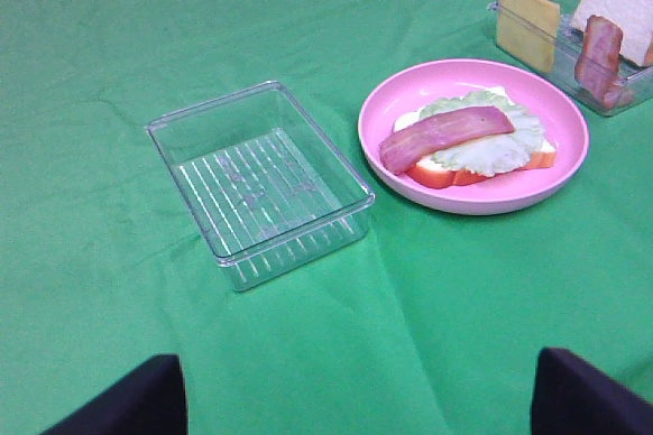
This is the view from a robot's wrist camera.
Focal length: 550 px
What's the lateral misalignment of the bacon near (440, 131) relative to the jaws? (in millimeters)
83mm to the right
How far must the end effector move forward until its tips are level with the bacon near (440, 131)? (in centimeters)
40.8cm
